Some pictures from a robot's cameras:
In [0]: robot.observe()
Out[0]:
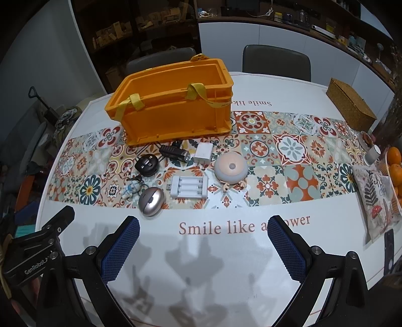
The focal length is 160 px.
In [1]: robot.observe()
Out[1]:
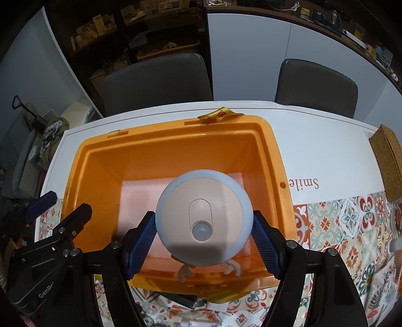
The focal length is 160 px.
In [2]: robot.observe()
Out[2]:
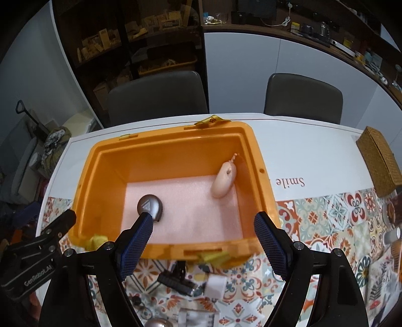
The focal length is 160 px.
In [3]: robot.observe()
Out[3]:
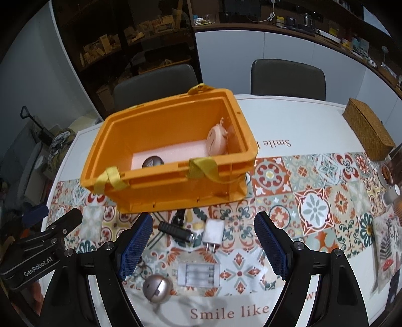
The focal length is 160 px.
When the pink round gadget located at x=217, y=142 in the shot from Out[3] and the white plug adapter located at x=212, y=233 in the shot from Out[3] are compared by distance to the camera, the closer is the white plug adapter.
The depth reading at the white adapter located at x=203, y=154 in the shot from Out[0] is 0.343 meters.
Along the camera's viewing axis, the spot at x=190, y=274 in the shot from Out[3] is 0.237 meters out.
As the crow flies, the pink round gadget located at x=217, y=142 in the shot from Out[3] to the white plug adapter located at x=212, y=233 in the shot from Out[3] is 0.177 meters.
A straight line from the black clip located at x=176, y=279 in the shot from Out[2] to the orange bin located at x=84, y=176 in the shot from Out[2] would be 0.241 meters long.
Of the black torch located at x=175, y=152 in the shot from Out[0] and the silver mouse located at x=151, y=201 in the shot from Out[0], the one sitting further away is the black torch.
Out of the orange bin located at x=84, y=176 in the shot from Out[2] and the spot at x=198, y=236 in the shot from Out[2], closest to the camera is the orange bin located at x=84, y=176 in the shot from Out[2].
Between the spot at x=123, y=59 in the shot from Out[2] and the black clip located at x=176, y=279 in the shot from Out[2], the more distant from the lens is the spot at x=123, y=59 in the shot from Out[2].
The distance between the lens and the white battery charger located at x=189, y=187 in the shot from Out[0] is 0.324 meters.
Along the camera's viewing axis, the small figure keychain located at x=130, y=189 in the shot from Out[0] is 0.315 meters out.
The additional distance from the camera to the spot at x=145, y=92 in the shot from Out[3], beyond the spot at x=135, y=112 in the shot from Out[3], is 0.254 meters.
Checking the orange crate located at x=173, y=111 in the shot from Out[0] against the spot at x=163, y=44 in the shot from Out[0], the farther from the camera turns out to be the spot at x=163, y=44 in the shot from Out[0].
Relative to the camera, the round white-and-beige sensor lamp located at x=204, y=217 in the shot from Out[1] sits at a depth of 0.092 meters.
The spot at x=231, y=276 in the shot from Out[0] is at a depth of 0.236 meters.
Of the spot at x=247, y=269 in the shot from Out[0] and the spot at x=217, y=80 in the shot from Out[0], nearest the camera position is the spot at x=247, y=269 in the shot from Out[0].
